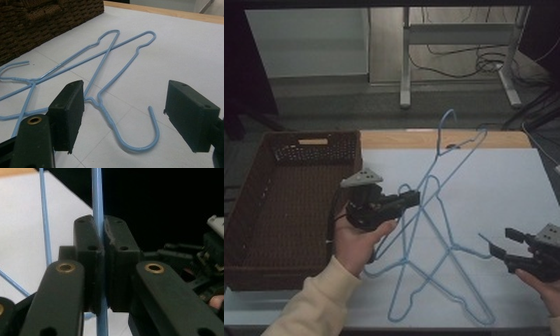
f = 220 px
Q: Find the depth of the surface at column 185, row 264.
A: 33.7 cm
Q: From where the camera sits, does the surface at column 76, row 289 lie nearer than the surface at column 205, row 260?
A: yep
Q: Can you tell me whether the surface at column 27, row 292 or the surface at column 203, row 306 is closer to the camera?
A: the surface at column 203, row 306
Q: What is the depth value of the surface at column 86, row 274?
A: 8.9 cm
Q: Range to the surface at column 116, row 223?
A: 11.4 cm
